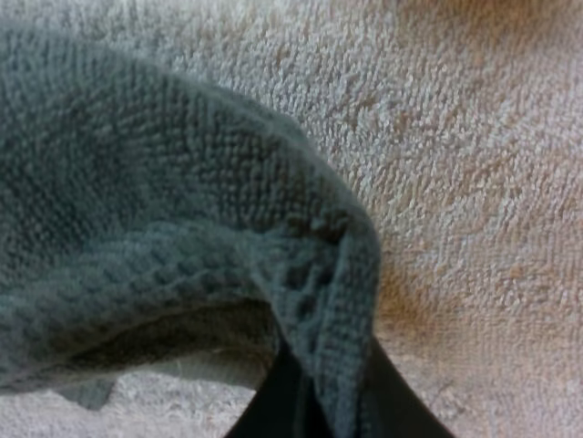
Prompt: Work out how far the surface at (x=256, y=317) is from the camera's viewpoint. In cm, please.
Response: 14.4 centimeters

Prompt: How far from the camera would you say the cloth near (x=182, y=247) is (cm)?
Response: 14.2 centimeters

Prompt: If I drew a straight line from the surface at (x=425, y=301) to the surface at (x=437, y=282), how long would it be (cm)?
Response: 0.7 centimeters

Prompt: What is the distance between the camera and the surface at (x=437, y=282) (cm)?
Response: 18.2 centimeters

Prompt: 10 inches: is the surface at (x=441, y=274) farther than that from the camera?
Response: nope

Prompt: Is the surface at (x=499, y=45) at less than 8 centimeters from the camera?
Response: nope

